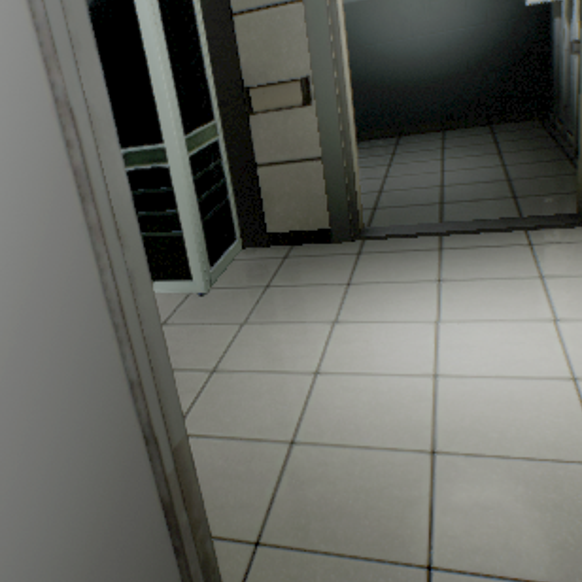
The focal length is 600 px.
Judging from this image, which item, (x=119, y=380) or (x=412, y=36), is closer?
(x=119, y=380)

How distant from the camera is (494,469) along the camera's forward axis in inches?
83.3

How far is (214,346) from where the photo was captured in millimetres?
3136

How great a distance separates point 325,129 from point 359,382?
6.56 feet

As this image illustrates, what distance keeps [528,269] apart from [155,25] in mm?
2432

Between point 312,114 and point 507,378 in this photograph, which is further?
point 312,114

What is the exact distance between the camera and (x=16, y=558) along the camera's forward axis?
2.75 feet

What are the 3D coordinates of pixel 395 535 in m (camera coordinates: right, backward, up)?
(0.30, -1.89, -0.73)

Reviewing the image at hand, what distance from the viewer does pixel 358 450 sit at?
2263 mm

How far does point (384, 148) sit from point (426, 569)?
19.4ft

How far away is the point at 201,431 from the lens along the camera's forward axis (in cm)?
246

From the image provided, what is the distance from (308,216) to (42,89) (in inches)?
141

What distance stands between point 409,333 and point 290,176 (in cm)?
169

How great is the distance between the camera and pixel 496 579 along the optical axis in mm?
1729

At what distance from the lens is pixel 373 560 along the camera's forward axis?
1.81 m

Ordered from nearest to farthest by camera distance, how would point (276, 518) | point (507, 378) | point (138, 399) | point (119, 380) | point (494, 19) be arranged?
1. point (119, 380)
2. point (138, 399)
3. point (276, 518)
4. point (507, 378)
5. point (494, 19)

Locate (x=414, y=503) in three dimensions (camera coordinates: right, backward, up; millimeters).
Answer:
(372, -2004, -668)

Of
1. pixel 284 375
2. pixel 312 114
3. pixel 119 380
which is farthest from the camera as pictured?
pixel 312 114

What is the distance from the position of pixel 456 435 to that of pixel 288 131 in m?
2.51

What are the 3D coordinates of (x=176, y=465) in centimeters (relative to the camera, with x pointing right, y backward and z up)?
(-26, -134, -39)

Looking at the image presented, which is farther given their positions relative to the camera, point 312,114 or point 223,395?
point 312,114

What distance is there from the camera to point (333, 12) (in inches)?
148

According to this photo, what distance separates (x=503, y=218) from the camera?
4.27m
